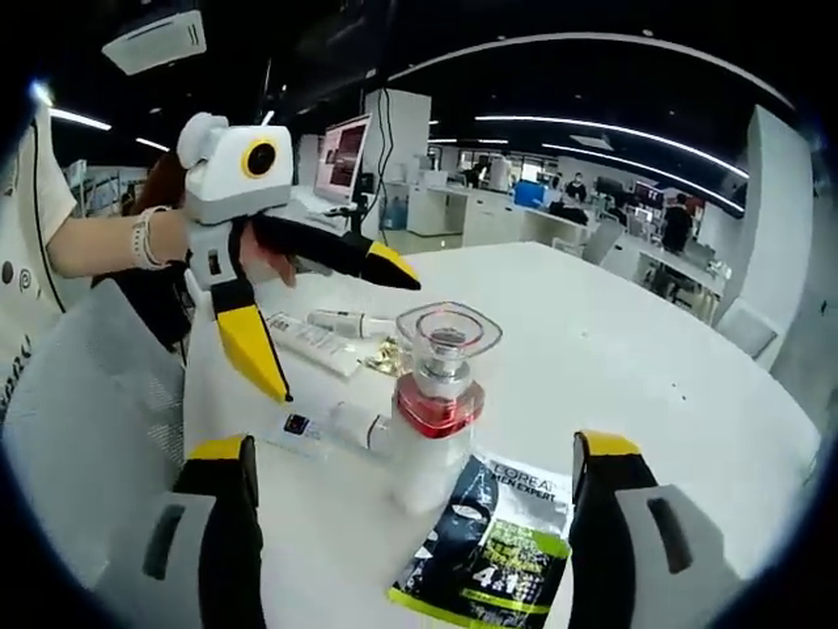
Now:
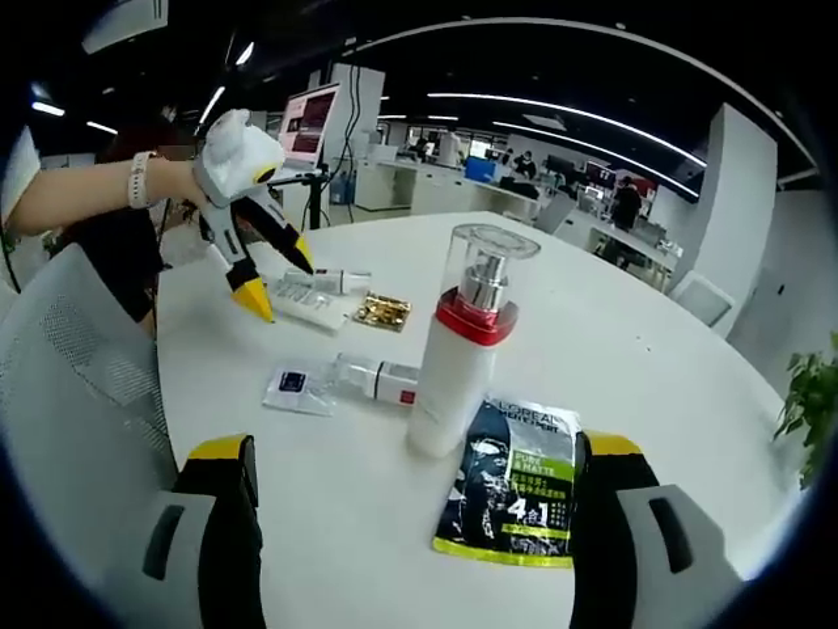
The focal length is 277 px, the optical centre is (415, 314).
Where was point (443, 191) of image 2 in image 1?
[493, 218]
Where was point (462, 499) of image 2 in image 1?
[428, 558]
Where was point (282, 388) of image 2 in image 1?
[286, 429]
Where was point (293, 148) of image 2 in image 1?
[331, 181]
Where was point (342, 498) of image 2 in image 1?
[319, 535]
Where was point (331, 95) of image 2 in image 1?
[363, 127]
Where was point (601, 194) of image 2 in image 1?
[651, 215]
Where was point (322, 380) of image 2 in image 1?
[325, 425]
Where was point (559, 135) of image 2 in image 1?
[607, 155]
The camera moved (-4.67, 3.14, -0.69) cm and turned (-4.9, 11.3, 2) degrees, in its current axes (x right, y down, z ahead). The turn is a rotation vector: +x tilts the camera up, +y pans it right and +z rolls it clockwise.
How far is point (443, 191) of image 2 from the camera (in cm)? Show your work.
Match in image 1: (493, 218)
Lens distortion: too large to triangulate
Depth ≈ 264.7 cm
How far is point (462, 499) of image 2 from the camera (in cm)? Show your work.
Match in image 1: (428, 558)
Lens distortion: too large to triangulate
Depth ≈ 16.2 cm
